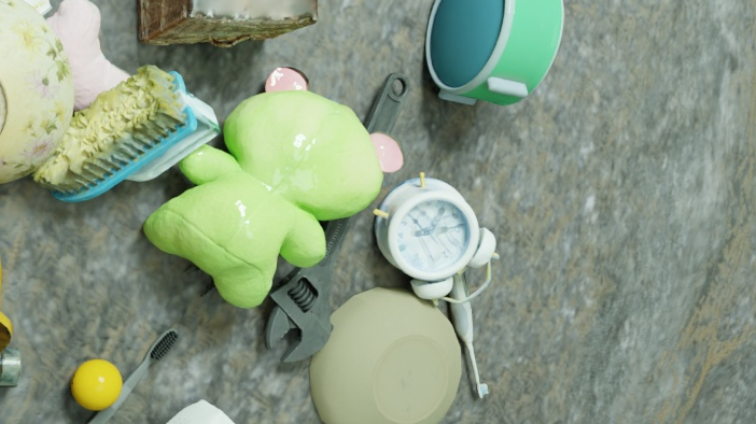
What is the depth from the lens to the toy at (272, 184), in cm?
79.0
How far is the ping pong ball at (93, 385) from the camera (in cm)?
78.4
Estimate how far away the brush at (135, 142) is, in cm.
74.9
